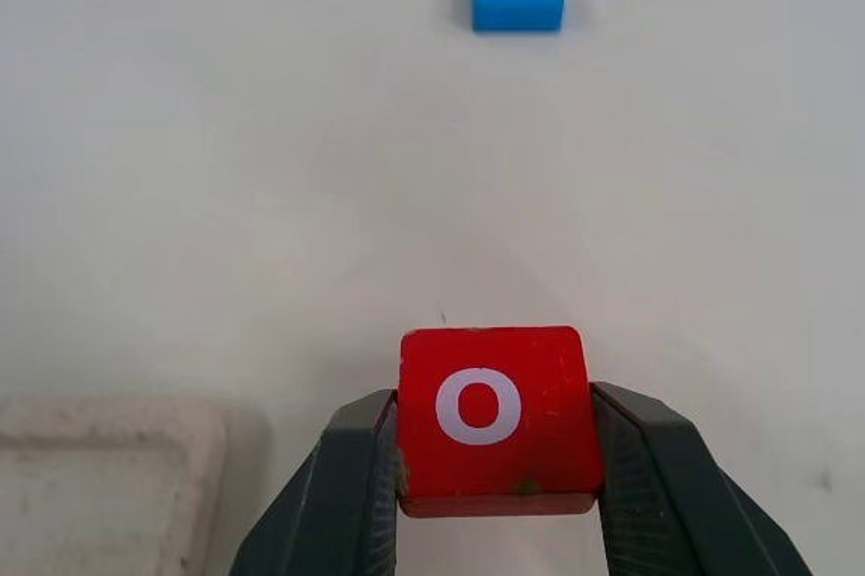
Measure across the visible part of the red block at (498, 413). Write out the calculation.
Physical size ≈ 3.1 cm
Endpoints: (497, 329), (501, 513)
Size in the image = √((501 - 497)² + (513 - 329)²) = 184 px
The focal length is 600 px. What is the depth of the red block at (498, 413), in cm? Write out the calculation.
Depth = focal length · physical size / size in the image = 600 · 3.1 / 184 = 10.1 cm
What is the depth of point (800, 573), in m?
0.061
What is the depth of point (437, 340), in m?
0.104
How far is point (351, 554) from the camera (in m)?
0.060
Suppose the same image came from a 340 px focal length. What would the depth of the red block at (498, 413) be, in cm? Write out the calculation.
Depth = focal length · physical size / size in the image = 340 · 3.1 / 184 = 5.7 cm
